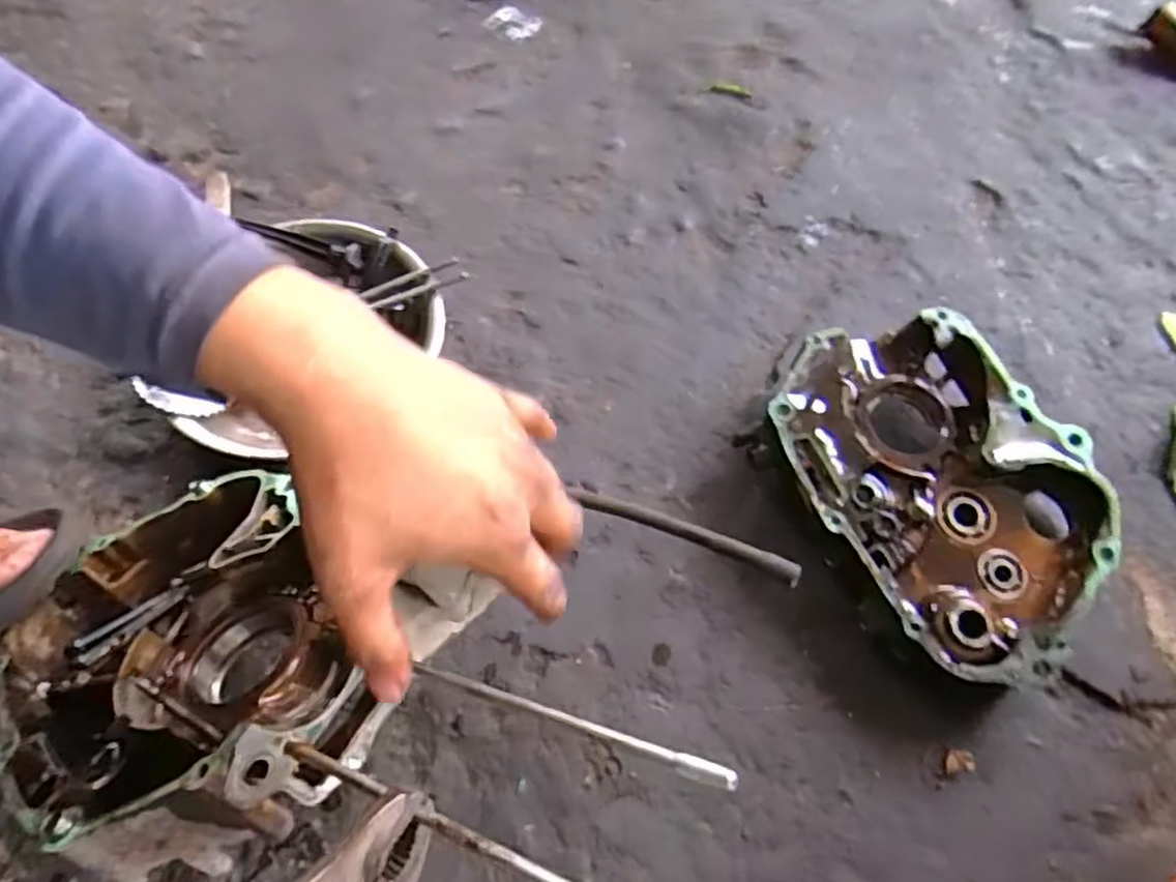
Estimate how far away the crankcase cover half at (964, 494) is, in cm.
48.0
